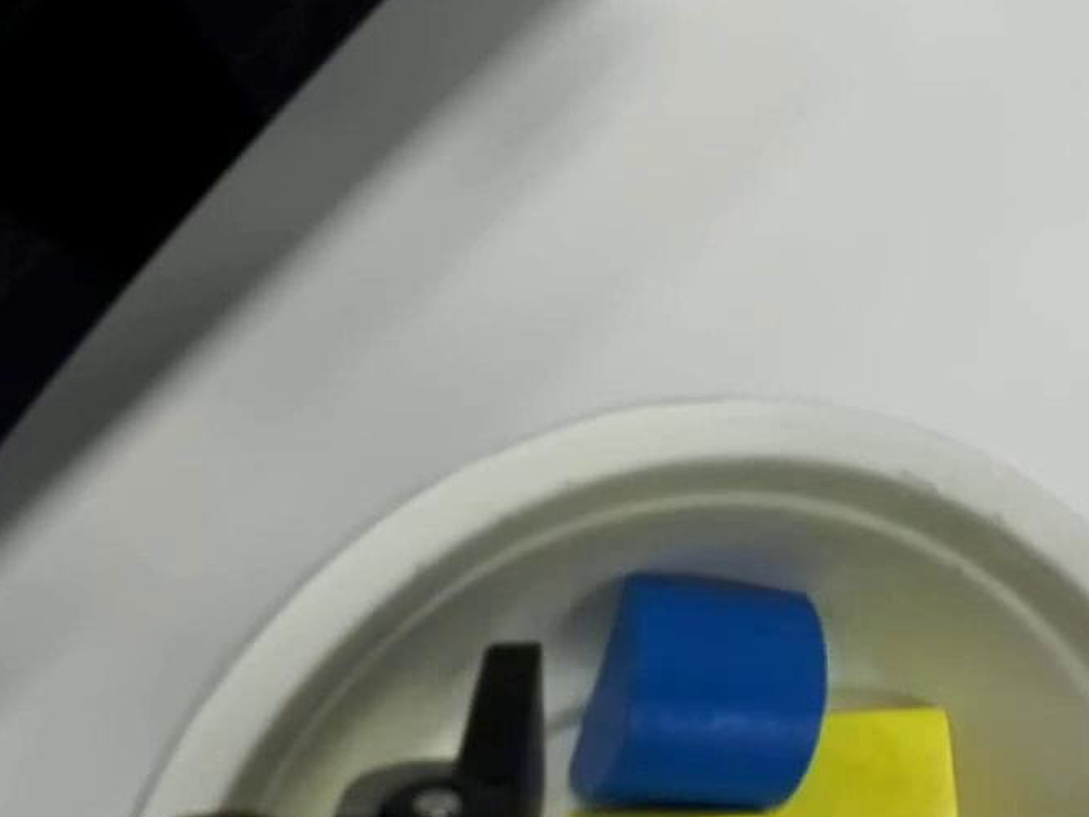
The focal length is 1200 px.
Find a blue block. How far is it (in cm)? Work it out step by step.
Position in the image: (698, 733)
Opposite edges: (597, 684), (821, 716)
Apparent size = √((821 − 597)² + (716 − 684)²) = 226 px
Physical size ≈ 3.4 cm
Depth = focal length × physical size / apparent size = 1200 × 3.4 / 226 = 18.1 cm
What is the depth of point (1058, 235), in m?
0.209
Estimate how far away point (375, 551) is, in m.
0.156
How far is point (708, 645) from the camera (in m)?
0.174
